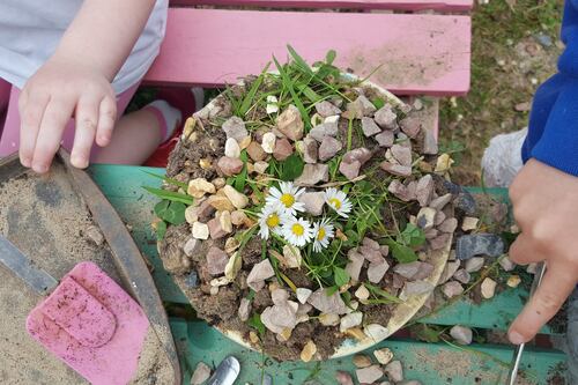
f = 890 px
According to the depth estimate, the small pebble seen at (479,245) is 768 mm from the camera.
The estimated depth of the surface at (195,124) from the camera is 738 mm.
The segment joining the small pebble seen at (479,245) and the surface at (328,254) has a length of 154 mm.
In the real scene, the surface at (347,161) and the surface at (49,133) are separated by 251 mm, point to point.
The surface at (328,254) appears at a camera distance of 690 mm.
